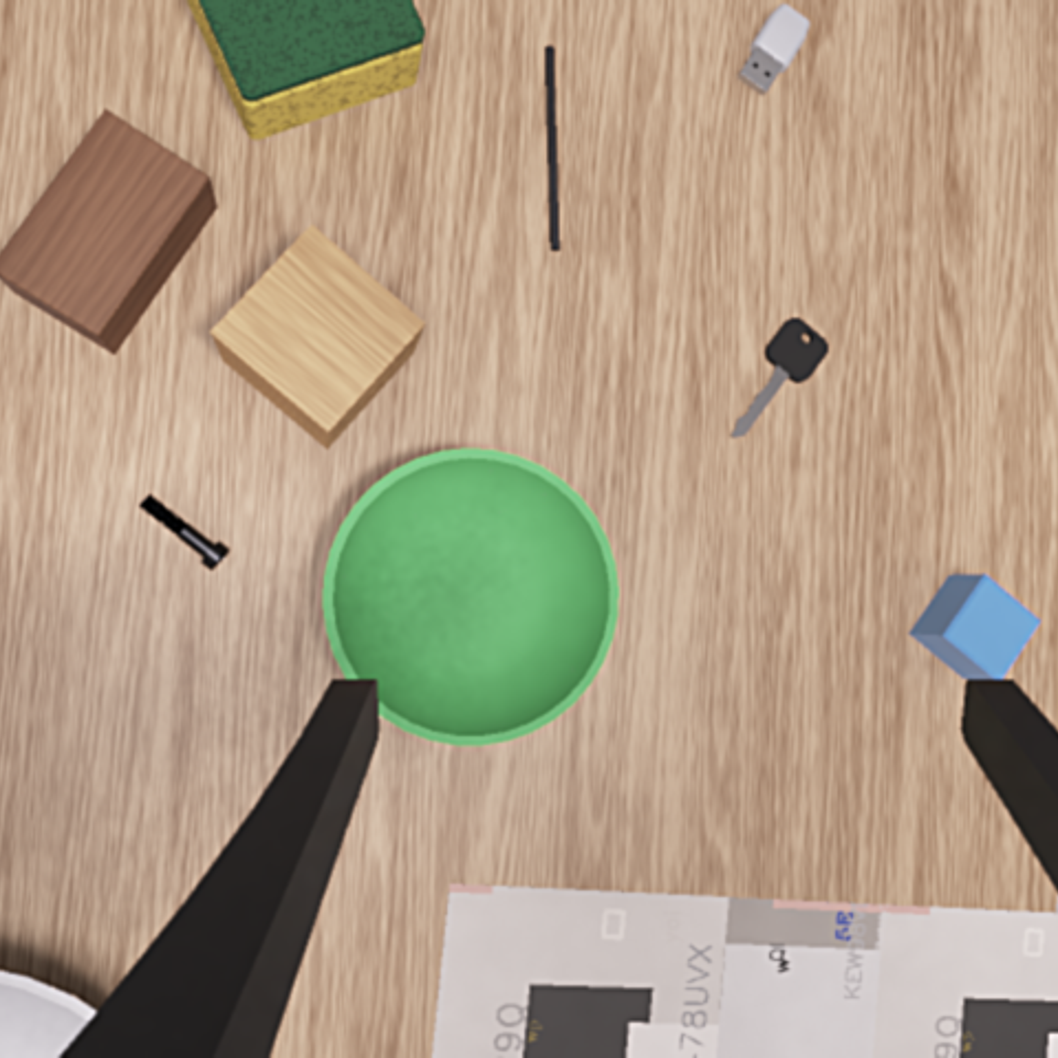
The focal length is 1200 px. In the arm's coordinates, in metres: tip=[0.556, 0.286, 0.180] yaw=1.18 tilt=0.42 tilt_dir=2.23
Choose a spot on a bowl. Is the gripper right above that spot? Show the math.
Bowl: pixel (472, 596)
Where the gripper would land: (448, 636)
Error right in the picture ≈ 0.009 m
Error up in the picture ≈ 0.013 m
Picture right, in the arm's axes = (cos(yaw), sin(yaw)) = (cos(1.18), sin(1.18)) = (0.381, 0.925)
Picture up, in the arm's axes = (-sin(yaw), cos(yaw)) = (-0.925, 0.381)
Move = error right × picture right + error up × picture up = 0.009 × (0.381, 0.925) + 0.013 × (-0.925, 0.381) = (-0.009, 0.013) m
Target = tip + move = (0.556, 0.286) + (-0.009, 0.013) = (0.547, 0.299) m
Length of the move = √((-0.009)² + 0.013²) = 0.016 m
Lined up (within 0.02 m)? 0.016 < 0.02, so yes
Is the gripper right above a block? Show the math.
Block: pixel (318, 336)
Where the gripper would land: (448, 636)
Error right in the picture ≈ -0.043 m
Error up in the picture ≈ 0.089 m
Picture right, in the arm's axes = (cos(yaw), sin(yaw)) = (cos(1.18), sin(1.18)) = (0.381, 0.925)
Picture up, in the arm's axes = (-sin(yaw), cos(yaw)) = (-0.925, 0.381)
Move = error right × picture right + error up × picture up = -0.043 × (0.381, 0.925) + 0.089 × (-0.925, 0.381) = (-0.099, -0.006) m
Target = tip + move = (0.556, 0.286) + (-0.099, -0.006) = (0.457, 0.280) m
Length of the move = √((-0.099)² + (-0.006)²) = 0.099 m
Lined up (within 0.02 m)? 0.099 ≥ 0.02, so no
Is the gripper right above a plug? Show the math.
Plug: pixel (774, 49)
Where the gripper would land: (448, 636)
Error right in the picture ≈ 0.115 m
Error up in the picture ≈ 0.210 m
Picture right, in the arm's axes = (cos(yaw), sin(yaw)) = (cos(1.18), sin(1.18)) = (0.381, 0.925)
Picture up, in the arm's axes = (-sin(yaw), cos(yaw)) = (-0.925, 0.381)
Move = error right × picture right + error up × picture up = 0.115 × (0.381, 0.925) + 0.210 × (-0.925, 0.381) = (-0.150, 0.186) m
Target = tip + move = (0.556, 0.286) + (-0.150, 0.186) = (0.406, 0.472) m
Length of the move = √((-0.150)² + 0.186²) = 0.239 m
Lined up (within 0.02 m)? 0.239 ≥ 0.02, so no
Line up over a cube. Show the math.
Cube: pixel (975, 627)
Where the gripper would land: (448, 636)
Error right in the picture ≈ 0.179 m
Error up in the picture ≈ 0.004 m
Picture right, in the arm's axes = (cos(yaw), sin(yaw)) = (cos(1.18), sin(1.18)) = (0.381, 0.925)
Picture up, in the arm's axes = (-sin(yaw), cos(yaw)) = (-0.925, 0.381)
Move = error right × picture right + error up × picture up = 0.179 × (0.381, 0.925) + 0.004 × (-0.925, 0.381) = (0.064, 0.167) m
Target = tip + move = (0.556, 0.286) + (0.064, 0.167) = (0.620, 0.453) m
Length of the move = √(0.064² + 0.167²) = 0.179 m
Lined up already (within 0.02 m)? 0.179 ≥ 0.02, so no
